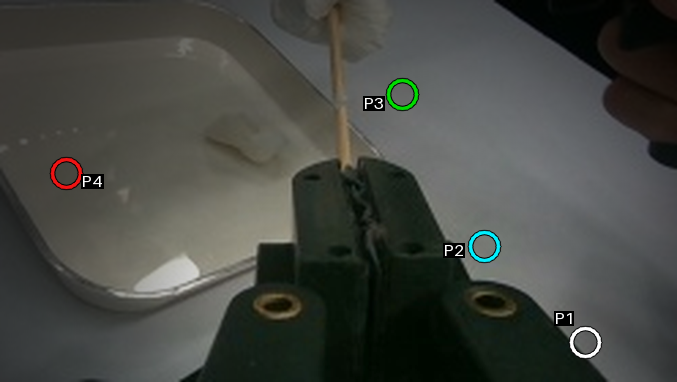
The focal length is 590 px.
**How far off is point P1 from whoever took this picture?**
10.4 in

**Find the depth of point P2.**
11.1 in

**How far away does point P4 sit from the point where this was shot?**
8.1 in

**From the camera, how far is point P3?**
14.0 in

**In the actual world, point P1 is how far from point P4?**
8.8 in

